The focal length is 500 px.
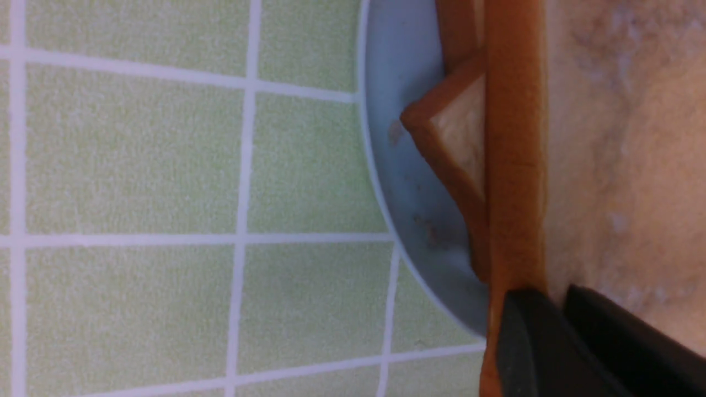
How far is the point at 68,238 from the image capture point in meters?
0.11

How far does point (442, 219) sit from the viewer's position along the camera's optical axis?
5.89 inches

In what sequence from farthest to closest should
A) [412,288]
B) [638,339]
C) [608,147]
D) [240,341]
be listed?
1. [412,288]
2. [240,341]
3. [608,147]
4. [638,339]

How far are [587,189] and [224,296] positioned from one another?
93 millimetres

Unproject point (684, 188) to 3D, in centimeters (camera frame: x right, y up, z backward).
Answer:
(8.4, 0.4, -12.8)

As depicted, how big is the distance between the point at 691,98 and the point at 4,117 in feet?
0.52

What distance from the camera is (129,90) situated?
0.11m

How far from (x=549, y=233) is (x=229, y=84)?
3.25 inches

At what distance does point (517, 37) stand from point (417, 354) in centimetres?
10.5

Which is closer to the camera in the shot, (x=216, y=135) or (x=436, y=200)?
(x=216, y=135)

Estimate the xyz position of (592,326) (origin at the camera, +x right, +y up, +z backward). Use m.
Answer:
(0.047, -0.024, -0.100)

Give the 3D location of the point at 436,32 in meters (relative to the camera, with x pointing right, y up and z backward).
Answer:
(0.022, 0.047, -0.136)

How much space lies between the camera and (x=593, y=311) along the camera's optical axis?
0.336 ft

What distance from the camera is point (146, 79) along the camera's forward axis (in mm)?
115

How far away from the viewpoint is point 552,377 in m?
0.09

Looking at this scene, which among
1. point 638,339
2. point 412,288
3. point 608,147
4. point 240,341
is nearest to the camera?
point 638,339

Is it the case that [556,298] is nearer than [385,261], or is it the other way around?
[556,298]

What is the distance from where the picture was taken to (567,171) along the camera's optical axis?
0.11 m

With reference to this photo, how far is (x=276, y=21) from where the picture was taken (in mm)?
126

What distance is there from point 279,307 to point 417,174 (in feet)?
0.18

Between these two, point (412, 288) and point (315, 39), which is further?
point (412, 288)

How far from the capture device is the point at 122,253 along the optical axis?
0.12m
